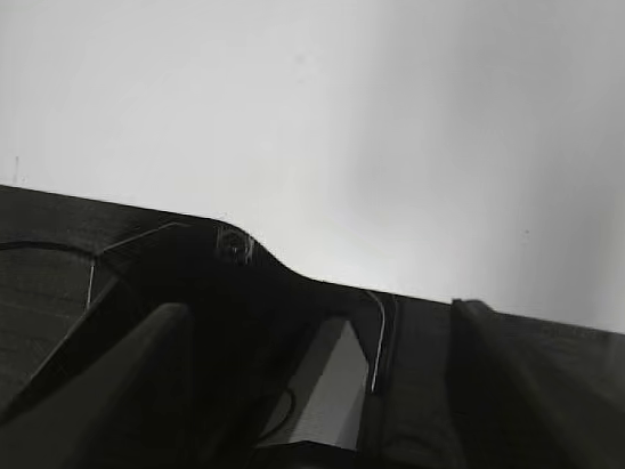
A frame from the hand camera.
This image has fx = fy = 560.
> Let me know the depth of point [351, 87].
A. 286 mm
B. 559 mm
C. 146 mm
A
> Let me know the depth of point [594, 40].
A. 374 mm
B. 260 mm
B
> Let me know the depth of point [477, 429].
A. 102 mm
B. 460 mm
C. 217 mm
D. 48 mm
A
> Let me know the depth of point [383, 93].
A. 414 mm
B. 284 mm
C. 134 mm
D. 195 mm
B
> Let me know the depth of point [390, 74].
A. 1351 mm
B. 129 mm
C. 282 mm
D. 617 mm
C
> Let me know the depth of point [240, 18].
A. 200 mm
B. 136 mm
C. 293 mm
C
